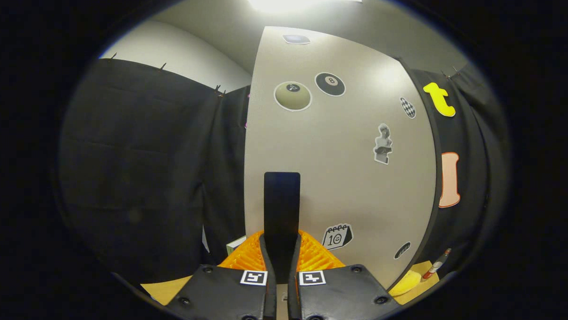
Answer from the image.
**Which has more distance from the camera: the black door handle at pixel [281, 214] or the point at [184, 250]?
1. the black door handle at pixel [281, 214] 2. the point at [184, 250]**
2.

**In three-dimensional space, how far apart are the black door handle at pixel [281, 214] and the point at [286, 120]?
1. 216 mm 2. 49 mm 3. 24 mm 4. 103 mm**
4.

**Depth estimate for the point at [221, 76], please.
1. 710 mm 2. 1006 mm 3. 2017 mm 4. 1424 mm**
4.

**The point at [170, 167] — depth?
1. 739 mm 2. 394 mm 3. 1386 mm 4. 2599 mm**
1.

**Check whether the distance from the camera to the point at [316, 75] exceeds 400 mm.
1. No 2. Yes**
1.

